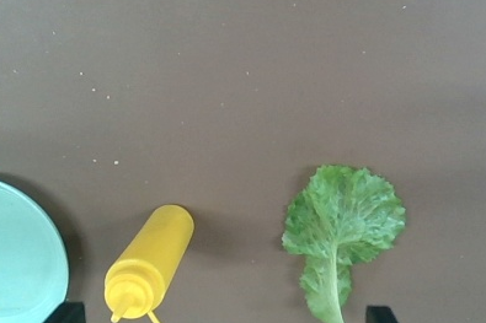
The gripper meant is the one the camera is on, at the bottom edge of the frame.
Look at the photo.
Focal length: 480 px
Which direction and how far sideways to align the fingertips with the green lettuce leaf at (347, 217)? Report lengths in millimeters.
99 millimeters to the right
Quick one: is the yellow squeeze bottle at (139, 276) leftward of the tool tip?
Yes
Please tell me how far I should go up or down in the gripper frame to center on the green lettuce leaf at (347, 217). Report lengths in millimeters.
50 millimeters down
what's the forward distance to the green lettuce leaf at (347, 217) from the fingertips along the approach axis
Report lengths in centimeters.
30.4 centimeters
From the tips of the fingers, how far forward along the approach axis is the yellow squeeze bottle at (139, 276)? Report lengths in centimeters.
18.3 centimeters
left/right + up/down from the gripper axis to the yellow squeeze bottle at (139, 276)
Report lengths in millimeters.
78 millimeters to the left; 61 millimeters down
